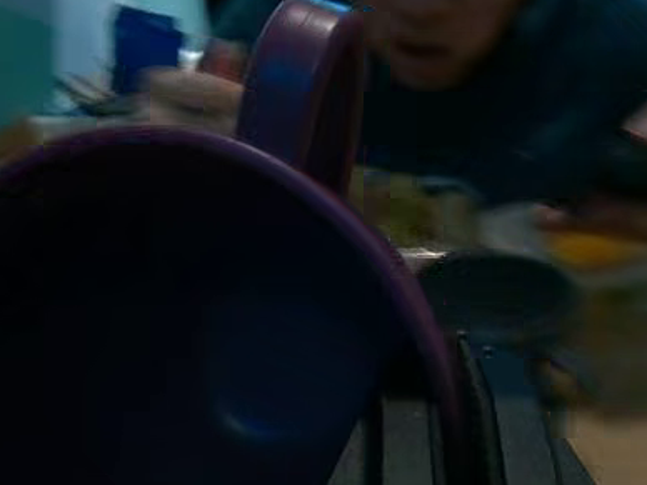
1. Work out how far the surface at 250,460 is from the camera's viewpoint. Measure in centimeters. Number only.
14.0
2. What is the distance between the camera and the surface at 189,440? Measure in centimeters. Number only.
14.0
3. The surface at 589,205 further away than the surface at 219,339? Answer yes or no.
yes
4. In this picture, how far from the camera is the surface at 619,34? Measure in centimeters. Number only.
57.4
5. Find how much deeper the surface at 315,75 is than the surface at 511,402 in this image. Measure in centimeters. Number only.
2.1
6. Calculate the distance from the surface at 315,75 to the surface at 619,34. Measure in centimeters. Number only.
55.9
